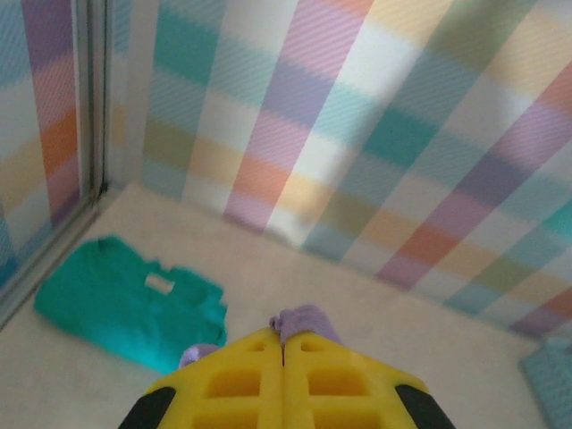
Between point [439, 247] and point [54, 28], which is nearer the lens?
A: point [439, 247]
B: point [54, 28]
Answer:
B: point [54, 28]
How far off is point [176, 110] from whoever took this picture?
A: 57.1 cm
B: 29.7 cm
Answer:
A: 57.1 cm
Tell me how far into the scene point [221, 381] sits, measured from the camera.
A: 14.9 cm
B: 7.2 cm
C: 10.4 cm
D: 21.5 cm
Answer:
B: 7.2 cm
